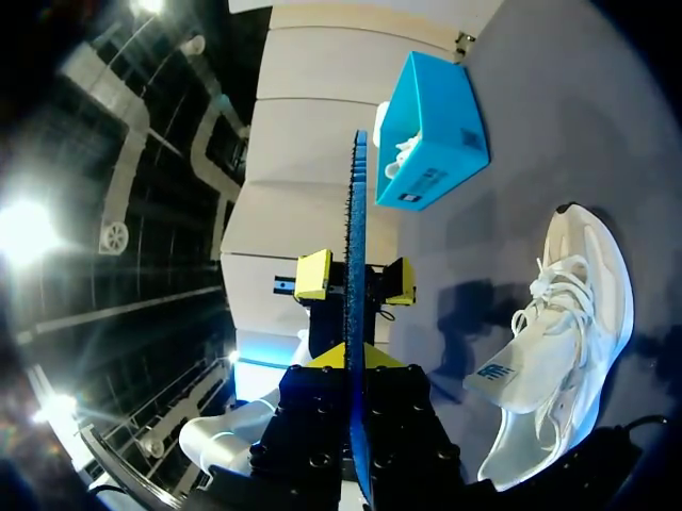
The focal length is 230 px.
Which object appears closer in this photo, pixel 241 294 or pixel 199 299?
pixel 241 294

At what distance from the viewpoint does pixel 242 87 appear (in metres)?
3.917

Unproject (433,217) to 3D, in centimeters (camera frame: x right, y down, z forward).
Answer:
(21.1, -12.1, 57.9)

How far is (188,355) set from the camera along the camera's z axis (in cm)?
412.2

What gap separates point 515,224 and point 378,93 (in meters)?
1.892

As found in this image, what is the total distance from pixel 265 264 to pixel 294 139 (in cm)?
109.0

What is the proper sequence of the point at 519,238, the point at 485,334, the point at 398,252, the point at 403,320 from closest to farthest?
the point at 519,238 → the point at 485,334 → the point at 403,320 → the point at 398,252

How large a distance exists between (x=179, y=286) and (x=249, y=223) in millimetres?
4157

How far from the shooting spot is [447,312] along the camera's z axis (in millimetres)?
466

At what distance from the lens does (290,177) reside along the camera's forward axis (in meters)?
1.817

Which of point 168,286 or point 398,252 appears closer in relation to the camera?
point 398,252

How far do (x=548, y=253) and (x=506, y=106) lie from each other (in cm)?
28.6

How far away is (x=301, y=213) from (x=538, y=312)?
5.688ft

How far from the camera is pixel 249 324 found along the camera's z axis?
6.020 ft

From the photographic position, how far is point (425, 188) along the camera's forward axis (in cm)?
49.6

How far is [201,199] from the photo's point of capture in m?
4.506

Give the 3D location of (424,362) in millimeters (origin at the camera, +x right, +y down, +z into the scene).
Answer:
(184, 268, 536)

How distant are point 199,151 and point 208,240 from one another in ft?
7.605

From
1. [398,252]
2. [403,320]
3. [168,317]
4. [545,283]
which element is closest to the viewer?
[545,283]

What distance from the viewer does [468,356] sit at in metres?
0.358

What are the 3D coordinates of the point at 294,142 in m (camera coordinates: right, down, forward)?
(-0.529, -1.038, 1.696)

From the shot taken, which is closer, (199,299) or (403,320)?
(403,320)

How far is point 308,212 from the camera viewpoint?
5.650 feet
